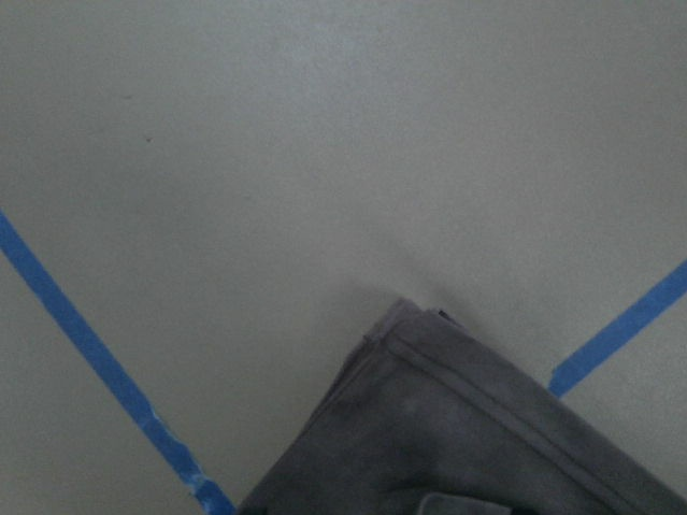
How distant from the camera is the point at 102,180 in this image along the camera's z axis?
0.705 feet

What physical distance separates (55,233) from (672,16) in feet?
0.910

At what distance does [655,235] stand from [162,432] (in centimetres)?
21.6

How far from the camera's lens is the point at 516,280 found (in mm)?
201

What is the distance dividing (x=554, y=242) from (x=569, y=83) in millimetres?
67

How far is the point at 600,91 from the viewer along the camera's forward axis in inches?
8.08

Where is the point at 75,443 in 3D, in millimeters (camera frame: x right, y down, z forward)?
(-112, 78, 208)

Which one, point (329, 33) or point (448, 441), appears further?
point (329, 33)

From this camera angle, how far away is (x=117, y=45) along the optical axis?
21.9cm

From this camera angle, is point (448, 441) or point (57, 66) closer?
point (448, 441)

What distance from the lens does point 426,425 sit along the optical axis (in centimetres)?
19.3

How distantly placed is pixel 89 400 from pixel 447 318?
153 mm

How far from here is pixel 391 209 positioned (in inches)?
8.13

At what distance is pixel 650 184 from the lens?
0.201 meters

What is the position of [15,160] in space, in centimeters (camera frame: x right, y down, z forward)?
(-14.4, -4.2, 21.8)

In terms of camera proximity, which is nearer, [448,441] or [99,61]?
[448,441]

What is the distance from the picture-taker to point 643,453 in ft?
0.635

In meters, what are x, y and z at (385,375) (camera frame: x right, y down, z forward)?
(0.017, 0.047, 0.196)

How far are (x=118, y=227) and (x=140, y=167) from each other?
2.7 centimetres

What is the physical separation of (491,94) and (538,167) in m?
0.036

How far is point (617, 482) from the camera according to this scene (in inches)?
7.35
